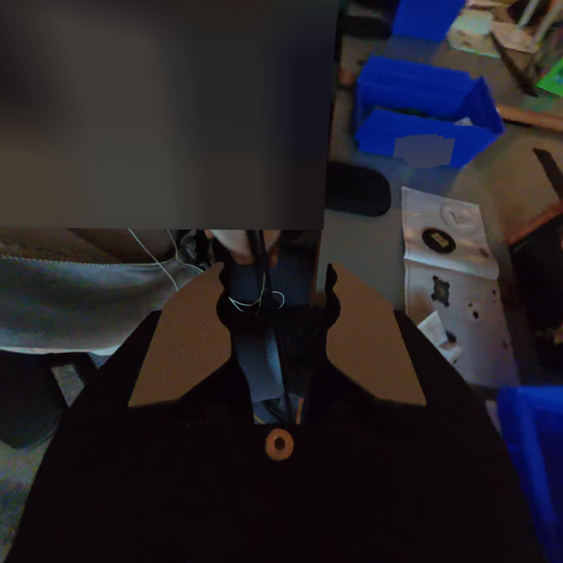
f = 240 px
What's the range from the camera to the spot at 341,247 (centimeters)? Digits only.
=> 43.8
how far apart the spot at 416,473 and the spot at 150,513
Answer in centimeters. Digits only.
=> 4.9
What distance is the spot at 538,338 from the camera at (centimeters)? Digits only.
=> 38.3
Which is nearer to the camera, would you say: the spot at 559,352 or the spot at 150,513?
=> spot at 150,513
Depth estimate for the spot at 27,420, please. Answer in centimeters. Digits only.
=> 35.4
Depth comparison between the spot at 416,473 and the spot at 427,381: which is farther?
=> spot at 427,381
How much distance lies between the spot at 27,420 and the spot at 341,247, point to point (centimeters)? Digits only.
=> 56.8
